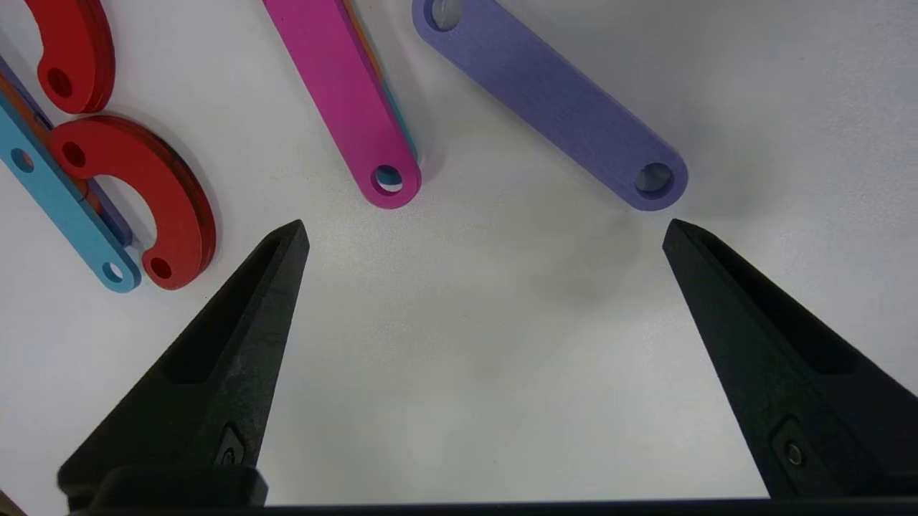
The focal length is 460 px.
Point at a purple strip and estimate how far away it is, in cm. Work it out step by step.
Location: (551, 100)
Opposite edges: (527, 123), (573, 66)
Apparent span = sqrt((573 - 527)**2 + (123 - 66)**2) = 73 px
Real span ~ 1.8 cm
Distance from the camera = focal length * real span / apparent span = 460 * 1.8 / 73 = 11.3 cm
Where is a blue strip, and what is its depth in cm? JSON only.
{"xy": [60, 208], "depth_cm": 17.7}
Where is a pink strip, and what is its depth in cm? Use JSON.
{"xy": [344, 94], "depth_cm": 13.0}
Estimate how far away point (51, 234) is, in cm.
20.4
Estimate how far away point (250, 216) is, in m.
0.171
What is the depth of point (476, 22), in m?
0.119
